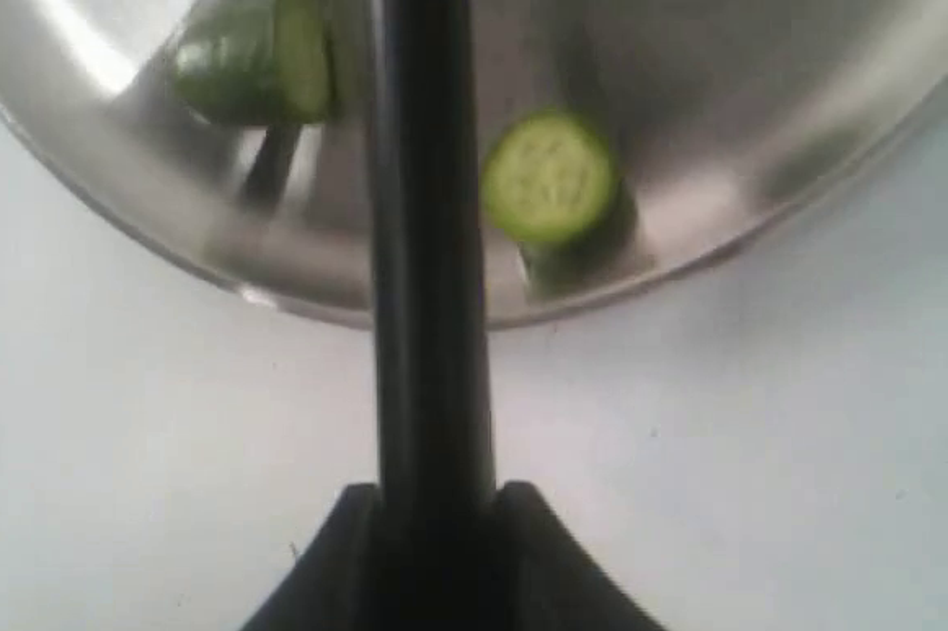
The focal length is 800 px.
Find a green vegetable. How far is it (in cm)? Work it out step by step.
Pixel: (550, 173)
Edges: (500, 229), (596, 134)
Apparent size = √((596 − 500)² + (229 − 134)²) = 135 px
Physical size ≈ 2.6 cm
Distance = focal length × physical size / apparent size = 800 × 2.6 / 135 = 15.4 cm
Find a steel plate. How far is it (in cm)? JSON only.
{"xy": [736, 100], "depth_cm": 15.8}
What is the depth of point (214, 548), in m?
0.229
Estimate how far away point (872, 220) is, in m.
0.161
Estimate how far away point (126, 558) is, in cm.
23.9
